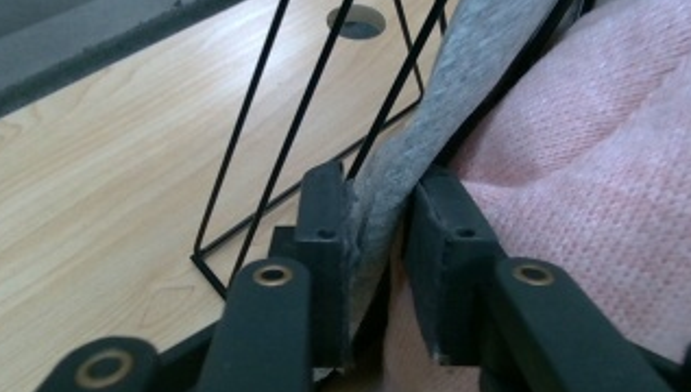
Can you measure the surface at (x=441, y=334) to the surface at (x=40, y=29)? 150.8 cm
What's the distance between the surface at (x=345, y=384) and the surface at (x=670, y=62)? 18.7 cm
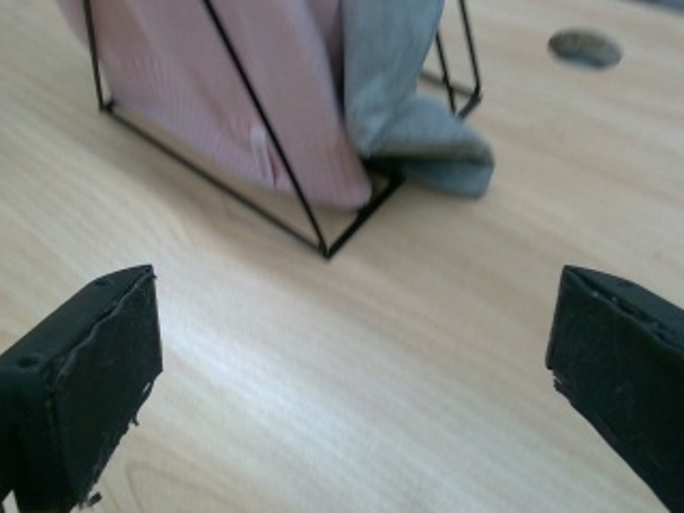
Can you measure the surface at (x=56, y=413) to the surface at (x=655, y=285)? 25.1 cm
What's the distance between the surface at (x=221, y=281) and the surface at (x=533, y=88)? 23.8 cm
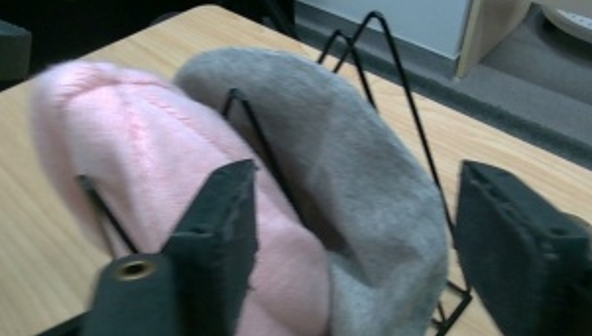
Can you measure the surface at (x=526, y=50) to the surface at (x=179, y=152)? 174.2 cm
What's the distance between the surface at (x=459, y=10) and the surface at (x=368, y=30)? 38.7 cm
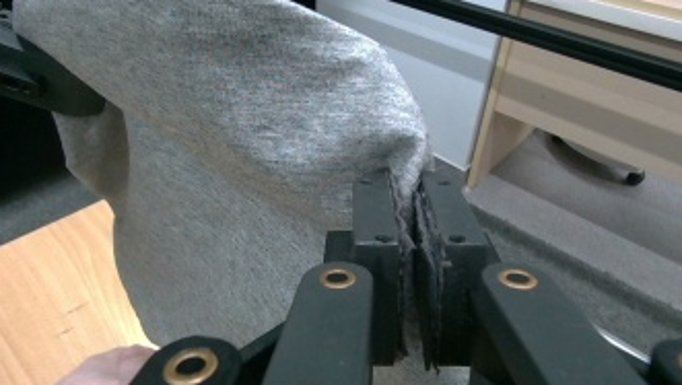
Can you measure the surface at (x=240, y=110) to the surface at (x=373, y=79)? 3.6 cm
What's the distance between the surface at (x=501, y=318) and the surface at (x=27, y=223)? 164.8 cm
